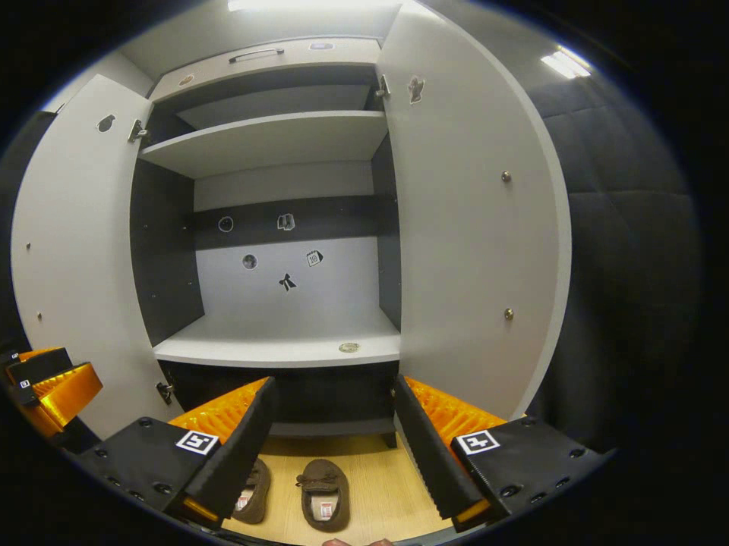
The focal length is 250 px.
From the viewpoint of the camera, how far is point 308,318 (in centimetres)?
55.3

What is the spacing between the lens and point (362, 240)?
0.620 m

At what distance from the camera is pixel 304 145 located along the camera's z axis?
0.453 metres

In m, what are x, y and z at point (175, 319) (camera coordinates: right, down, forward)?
(-0.428, 0.120, 0.420)

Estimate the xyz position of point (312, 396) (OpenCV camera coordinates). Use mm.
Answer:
(-107, 309, 459)

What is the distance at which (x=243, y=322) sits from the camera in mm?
511

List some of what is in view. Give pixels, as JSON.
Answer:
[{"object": "wooden floor", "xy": [382, 485]}]

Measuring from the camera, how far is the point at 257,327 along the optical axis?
489 mm

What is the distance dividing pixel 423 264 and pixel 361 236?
35.6 cm

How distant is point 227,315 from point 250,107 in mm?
633

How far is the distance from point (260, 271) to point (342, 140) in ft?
1.364

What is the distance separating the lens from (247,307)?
59.7 cm

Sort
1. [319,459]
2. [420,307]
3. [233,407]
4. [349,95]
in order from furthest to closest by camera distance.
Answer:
1. [349,95]
2. [319,459]
3. [420,307]
4. [233,407]

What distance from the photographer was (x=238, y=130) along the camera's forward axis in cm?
32.3

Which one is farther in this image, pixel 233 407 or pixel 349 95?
pixel 349 95

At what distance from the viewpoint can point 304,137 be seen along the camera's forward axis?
1.342 feet

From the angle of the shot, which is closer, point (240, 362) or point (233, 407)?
point (233, 407)

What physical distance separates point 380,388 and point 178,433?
50.8cm
